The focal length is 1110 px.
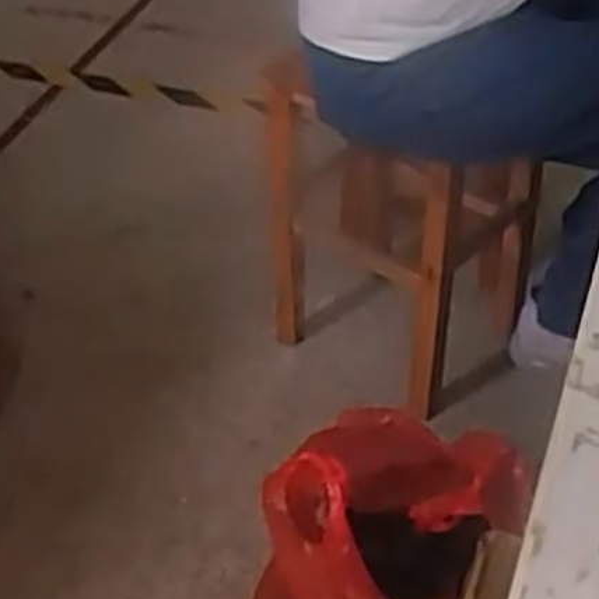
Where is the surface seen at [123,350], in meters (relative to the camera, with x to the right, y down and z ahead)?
(-0.272, 0.080, 1.733)

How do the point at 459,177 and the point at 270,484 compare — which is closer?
the point at 270,484

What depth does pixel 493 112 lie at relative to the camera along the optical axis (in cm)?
121.7

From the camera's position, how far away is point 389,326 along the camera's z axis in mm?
1724

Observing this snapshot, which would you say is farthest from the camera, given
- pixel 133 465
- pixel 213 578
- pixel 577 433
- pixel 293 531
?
pixel 133 465

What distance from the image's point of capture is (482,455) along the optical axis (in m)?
1.16

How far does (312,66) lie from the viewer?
132.6 centimetres

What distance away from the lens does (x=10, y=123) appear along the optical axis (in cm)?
263.2

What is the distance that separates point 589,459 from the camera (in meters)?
0.52

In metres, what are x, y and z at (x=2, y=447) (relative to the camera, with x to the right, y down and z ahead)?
(-0.397, 0.198, 1.491)

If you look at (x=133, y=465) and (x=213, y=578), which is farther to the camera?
(x=133, y=465)

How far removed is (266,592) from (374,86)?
58.2 centimetres

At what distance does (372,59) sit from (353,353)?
59.4 centimetres

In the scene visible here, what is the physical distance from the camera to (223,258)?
6.542ft

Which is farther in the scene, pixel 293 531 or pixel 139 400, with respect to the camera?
pixel 139 400

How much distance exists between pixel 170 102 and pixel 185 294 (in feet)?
2.64

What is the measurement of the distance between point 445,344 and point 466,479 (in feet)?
1.80

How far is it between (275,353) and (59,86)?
1.26 metres

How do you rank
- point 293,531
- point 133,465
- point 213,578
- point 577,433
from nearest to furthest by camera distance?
1. point 577,433
2. point 293,531
3. point 213,578
4. point 133,465

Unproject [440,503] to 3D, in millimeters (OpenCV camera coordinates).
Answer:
(148, 214, 1153)

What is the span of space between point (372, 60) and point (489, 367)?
600 millimetres

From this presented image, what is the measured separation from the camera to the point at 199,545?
1441 millimetres

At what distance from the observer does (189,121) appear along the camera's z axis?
2596 millimetres
